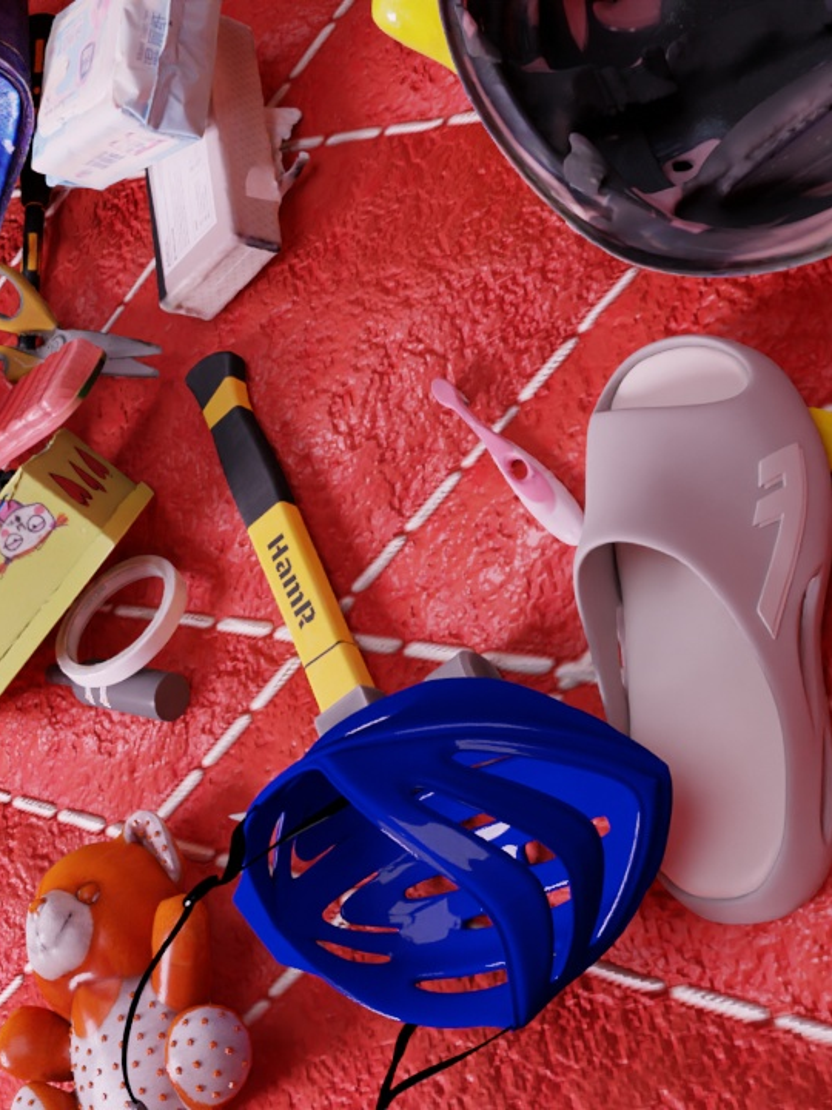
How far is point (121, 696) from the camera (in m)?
0.86
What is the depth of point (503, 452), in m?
0.73
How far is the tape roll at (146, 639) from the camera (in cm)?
87.0
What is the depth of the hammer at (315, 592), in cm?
81.1
